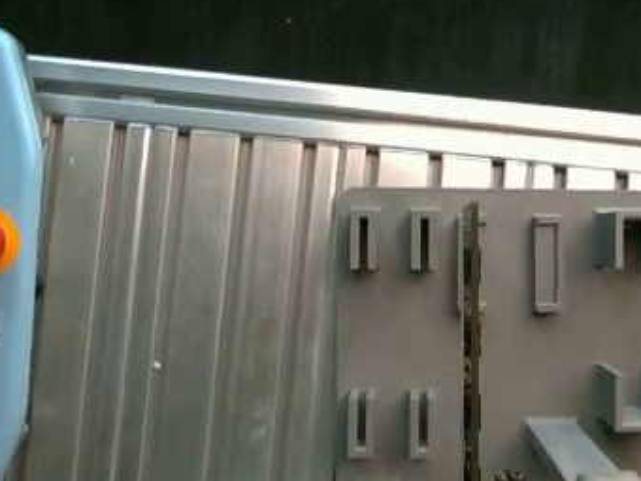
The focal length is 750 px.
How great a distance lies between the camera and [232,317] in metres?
0.48

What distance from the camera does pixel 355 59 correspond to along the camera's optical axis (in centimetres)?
126.6

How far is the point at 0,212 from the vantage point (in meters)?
0.45

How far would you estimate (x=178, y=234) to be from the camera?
1.578 feet

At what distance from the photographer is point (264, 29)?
128.4cm

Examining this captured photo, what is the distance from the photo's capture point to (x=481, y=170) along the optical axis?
460 mm

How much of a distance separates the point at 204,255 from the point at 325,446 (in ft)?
0.46

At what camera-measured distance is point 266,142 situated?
47.5cm

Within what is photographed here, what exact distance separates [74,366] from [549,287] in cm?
29.6

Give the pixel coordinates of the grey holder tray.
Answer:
(570, 357)

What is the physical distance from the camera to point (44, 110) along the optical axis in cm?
48.7

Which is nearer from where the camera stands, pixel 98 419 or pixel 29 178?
pixel 29 178

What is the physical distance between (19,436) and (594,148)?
0.39 metres

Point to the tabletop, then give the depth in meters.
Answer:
[202,314], 0.480 meters

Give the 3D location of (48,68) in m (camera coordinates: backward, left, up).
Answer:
(-0.486, 0.168, 0.107)

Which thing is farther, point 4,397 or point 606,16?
point 606,16

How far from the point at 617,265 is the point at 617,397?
0.08 m

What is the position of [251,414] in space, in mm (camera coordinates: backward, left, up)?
(-477, 41, -107)

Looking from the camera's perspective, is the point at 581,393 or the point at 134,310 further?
the point at 134,310
